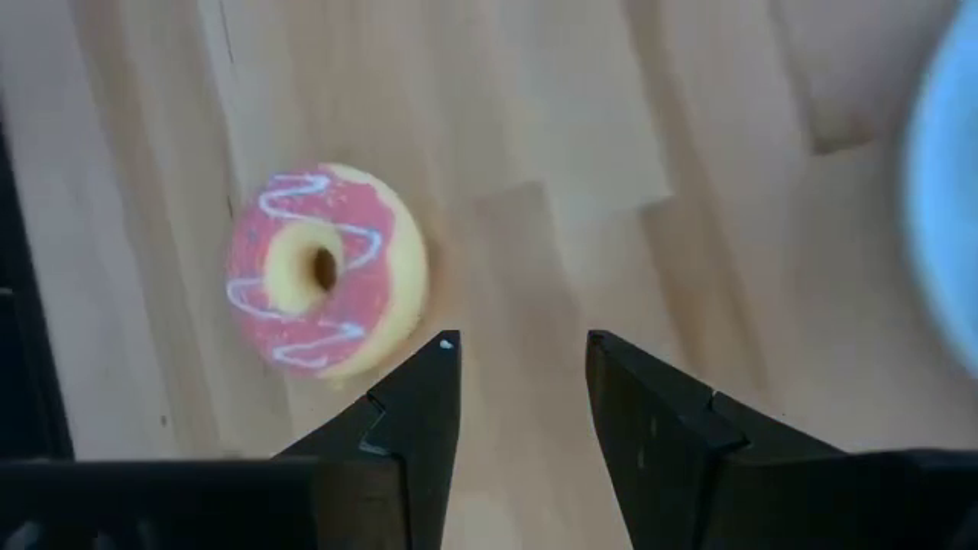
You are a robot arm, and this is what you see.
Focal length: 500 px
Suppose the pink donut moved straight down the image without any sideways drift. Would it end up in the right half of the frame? No
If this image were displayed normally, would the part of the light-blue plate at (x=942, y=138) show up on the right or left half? Right
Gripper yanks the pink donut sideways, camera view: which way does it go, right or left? Right
